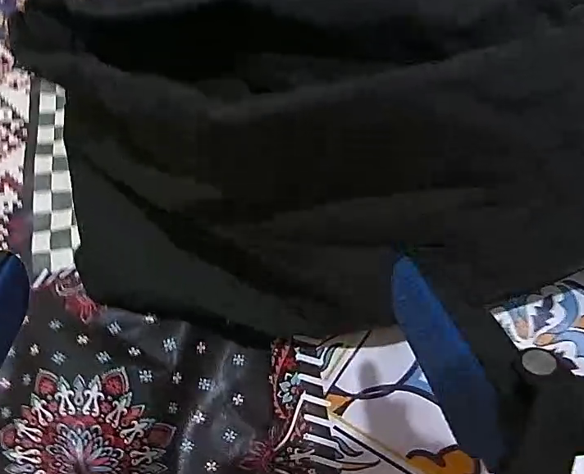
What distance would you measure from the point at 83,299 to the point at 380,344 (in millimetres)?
156

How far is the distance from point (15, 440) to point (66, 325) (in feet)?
0.227

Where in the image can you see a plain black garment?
(390, 102)

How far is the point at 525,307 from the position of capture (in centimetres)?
21.3

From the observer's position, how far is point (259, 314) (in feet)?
0.734

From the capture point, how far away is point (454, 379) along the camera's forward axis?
9.1cm

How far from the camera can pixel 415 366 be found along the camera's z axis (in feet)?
0.711

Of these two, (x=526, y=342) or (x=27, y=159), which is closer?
(x=526, y=342)

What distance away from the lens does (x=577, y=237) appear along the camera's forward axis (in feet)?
0.595

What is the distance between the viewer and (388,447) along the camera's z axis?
8.12 inches

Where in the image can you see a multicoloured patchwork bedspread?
[176,463]

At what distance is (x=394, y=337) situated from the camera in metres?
0.224

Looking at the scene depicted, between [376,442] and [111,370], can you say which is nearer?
[376,442]

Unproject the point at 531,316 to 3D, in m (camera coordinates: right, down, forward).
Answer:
(0.109, 0.041, 0.211)

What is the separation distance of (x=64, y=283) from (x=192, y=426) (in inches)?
4.39

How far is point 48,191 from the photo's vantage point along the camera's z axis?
12.12 inches

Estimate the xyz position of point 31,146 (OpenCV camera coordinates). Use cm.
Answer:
(-18.4, -5.9, 32.0)

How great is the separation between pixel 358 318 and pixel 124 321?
0.391ft

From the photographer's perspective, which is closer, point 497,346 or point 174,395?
point 497,346
